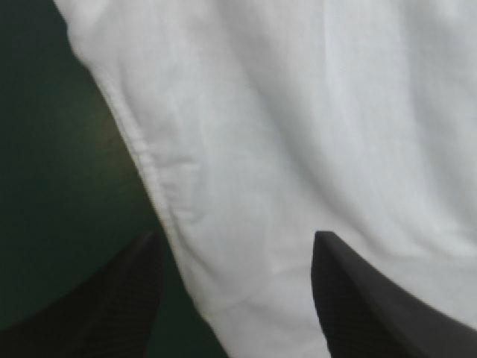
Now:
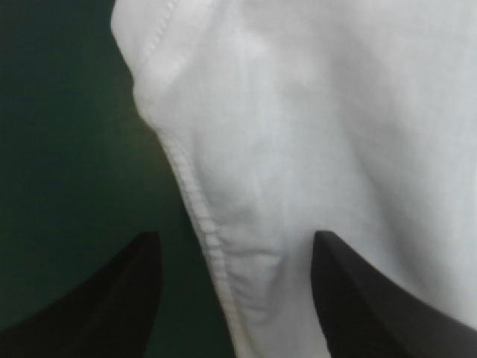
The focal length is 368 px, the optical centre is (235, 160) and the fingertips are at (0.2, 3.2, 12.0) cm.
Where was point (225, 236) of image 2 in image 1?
[154, 152]
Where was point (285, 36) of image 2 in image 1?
out of view
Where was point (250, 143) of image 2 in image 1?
[165, 68]
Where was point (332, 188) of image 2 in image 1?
[235, 105]
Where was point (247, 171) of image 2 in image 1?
[165, 92]
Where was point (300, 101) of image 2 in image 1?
[201, 34]
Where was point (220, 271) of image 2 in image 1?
[154, 184]
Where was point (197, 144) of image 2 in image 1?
[123, 72]
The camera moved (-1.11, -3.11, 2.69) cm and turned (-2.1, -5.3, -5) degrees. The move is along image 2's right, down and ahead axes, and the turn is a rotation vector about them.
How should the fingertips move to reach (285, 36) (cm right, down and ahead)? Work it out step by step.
Match in image 1: out of view, so can't triangulate
Depth by eye ≈ 10.4 cm
Right of the camera = (x − centre x) × depth / focal length = (285 − 235) × 10.4 / 368 = 1.4 cm
Down from the camera = (y − centre y) × depth / focal length = (36 − 160) × 10.4 / 368 = -3.5 cm
From the fingertips = (right, down, depth) − fingertips = (1.4, -3.5, 10.4) − (0.2, 3.2, 12.0) = (1.2, -6.7, -1.6) cm
Would the fingertips close on that exact spot? no
